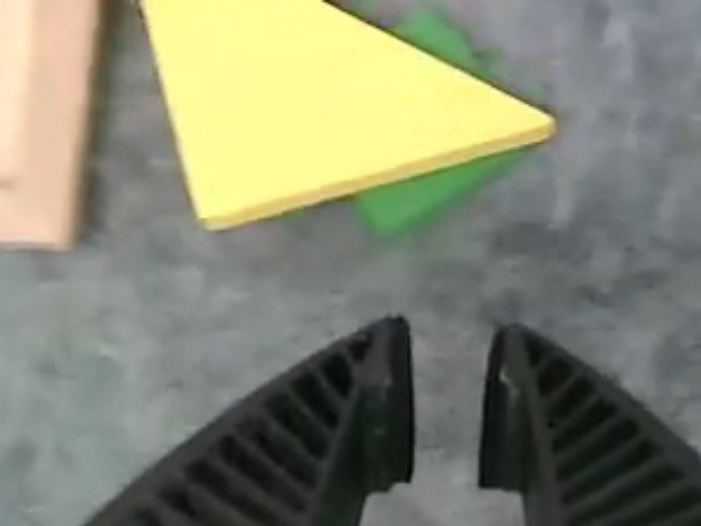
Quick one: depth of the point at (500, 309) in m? approx. 0.213 metres
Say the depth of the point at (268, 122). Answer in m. approx. 0.198 metres
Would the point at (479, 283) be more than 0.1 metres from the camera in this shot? yes
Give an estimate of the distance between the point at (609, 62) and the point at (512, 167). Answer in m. approx. 0.033 metres
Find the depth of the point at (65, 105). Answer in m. approx. 0.201 metres
